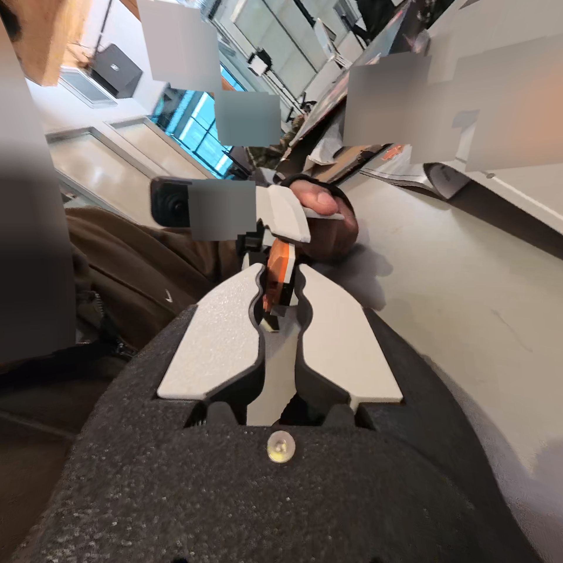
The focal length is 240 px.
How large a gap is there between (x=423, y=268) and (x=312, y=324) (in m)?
0.130

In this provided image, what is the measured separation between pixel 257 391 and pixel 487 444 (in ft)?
0.336

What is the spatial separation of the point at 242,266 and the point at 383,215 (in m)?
0.157

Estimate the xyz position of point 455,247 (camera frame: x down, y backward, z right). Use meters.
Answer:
(-0.023, -0.163, 0.120)

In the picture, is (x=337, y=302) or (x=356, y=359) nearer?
(x=356, y=359)

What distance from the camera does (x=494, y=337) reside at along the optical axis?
118 mm

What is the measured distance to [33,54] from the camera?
91.06 inches

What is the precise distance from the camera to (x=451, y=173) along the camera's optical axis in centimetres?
18.2

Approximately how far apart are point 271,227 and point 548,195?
0.132 metres

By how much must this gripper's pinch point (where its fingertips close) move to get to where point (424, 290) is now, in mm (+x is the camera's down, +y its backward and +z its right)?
(14, -18, 99)

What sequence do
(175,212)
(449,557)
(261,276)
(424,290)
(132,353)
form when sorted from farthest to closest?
(132,353)
(175,212)
(424,290)
(261,276)
(449,557)

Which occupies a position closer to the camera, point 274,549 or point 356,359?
point 274,549

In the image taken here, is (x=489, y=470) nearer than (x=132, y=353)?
Yes

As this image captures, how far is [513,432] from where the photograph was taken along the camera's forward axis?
96 millimetres

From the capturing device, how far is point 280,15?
14.385 feet

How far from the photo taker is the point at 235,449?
0.161 feet

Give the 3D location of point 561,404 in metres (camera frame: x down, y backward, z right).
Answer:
(0.047, -0.091, 0.108)

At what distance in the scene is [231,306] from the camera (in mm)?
94

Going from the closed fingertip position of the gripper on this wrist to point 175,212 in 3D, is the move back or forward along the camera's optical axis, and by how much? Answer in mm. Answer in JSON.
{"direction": "forward", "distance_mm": 73}

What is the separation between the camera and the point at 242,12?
4.412 metres

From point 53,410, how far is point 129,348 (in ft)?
0.252

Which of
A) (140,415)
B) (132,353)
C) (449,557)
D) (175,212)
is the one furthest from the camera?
(132,353)

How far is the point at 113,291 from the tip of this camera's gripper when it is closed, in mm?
238

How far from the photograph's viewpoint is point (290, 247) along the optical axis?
0.130 m

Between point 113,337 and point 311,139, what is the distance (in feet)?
1.717

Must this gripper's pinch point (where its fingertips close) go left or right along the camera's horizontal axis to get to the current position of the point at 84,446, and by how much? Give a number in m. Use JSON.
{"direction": "left", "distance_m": 0.043}

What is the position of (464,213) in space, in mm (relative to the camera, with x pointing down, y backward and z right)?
(-50, -174, 134)
